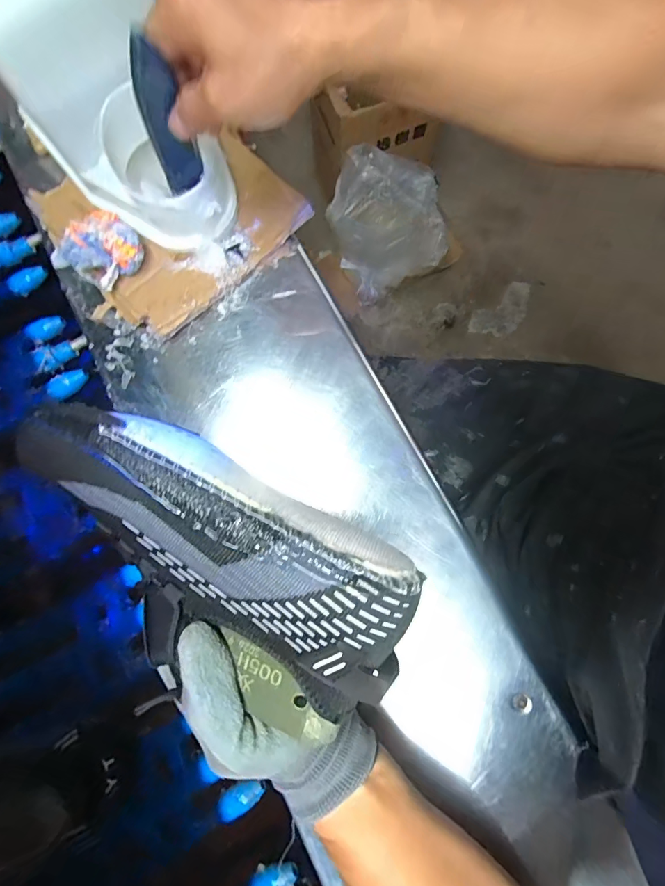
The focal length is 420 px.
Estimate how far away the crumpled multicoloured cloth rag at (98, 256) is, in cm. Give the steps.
Endpoints: (65, 230), (139, 269)
Real size ≈ 7.8 cm
Apparent size = √((139 - 65)² + (269 - 230)²) = 84 px
Depth = focal length × real size / apparent size = 420 × 7.8 / 84 = 39.0 cm
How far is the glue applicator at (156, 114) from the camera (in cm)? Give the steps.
Endpoints: (135, 26), (187, 192)
Real size ≈ 12.6 cm
Apparent size = √((187 - 135)² + (192 - 26)²) = 174 px
Depth = focal length × real size / apparent size = 420 × 12.6 / 174 = 30.4 cm
